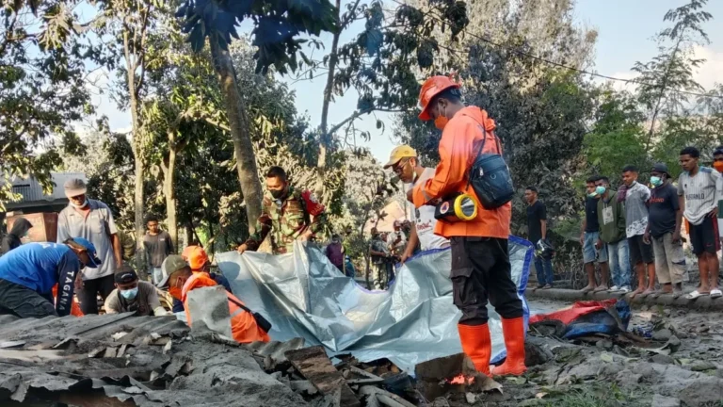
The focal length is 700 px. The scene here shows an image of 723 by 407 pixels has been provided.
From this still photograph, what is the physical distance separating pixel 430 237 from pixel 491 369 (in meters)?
1.75

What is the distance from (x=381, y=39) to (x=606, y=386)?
9081 mm

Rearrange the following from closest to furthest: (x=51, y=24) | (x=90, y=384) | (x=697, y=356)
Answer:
(x=90, y=384) < (x=697, y=356) < (x=51, y=24)

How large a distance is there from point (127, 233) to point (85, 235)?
13.1 m

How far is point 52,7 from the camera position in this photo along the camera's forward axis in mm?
14484

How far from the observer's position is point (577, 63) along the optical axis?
80.2 ft

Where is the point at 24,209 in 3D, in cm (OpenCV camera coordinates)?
(-1138, 21, 2361)

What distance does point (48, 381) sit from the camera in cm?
251

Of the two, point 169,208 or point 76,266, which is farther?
point 169,208

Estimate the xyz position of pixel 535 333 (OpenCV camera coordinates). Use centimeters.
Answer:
(126, 95, 510)

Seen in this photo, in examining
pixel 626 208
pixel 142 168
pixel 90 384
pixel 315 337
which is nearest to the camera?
pixel 90 384

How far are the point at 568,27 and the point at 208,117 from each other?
14445mm

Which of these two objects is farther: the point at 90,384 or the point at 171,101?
the point at 171,101

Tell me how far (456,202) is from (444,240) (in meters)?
1.82

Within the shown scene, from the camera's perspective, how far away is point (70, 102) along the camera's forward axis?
16.4 metres

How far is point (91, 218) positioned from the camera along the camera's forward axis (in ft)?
22.3

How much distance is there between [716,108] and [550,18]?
9.93 metres

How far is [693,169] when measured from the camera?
7723 mm

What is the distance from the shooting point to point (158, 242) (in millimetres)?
11164

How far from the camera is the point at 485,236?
158 inches

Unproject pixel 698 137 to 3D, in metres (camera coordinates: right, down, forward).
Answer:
(6.12, -1.20, 12.70)

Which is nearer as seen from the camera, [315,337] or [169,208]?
[315,337]

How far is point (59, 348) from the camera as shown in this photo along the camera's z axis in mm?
3537
